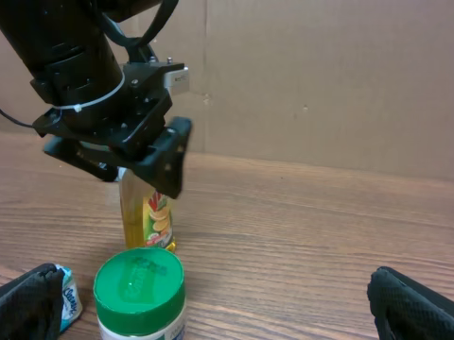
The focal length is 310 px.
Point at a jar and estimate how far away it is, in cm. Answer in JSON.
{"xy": [138, 283], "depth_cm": 21.6}
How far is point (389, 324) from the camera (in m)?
0.084
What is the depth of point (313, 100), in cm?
57.0
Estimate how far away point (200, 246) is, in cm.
38.7
